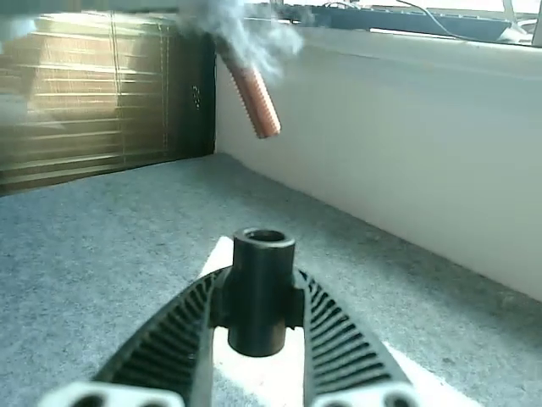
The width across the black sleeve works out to 21 mm.
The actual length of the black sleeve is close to 38 mm.
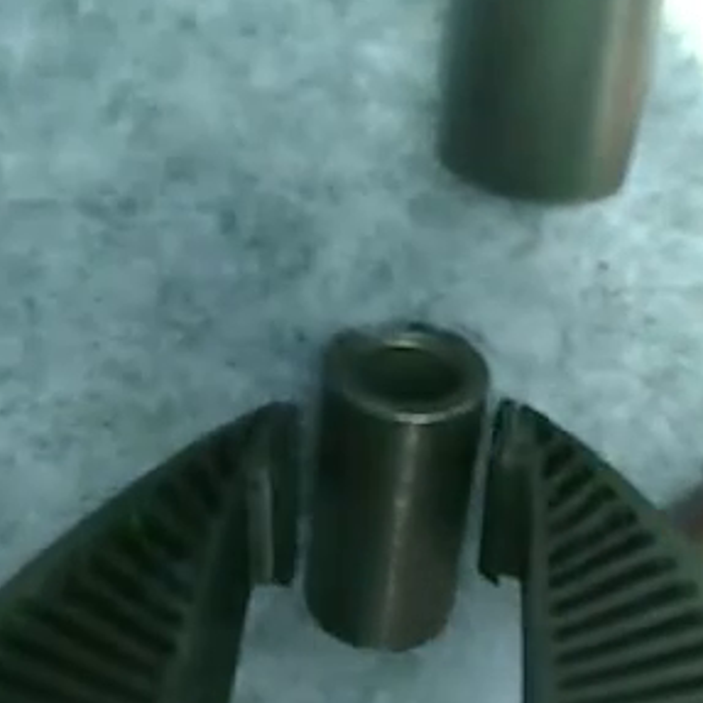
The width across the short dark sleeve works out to 18 mm.
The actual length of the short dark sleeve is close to 37 mm.
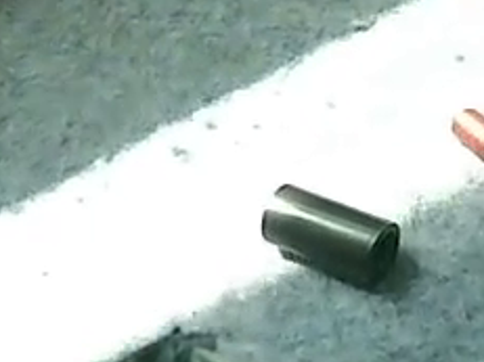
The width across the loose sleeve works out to 18 mm.
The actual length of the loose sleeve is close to 38 mm.
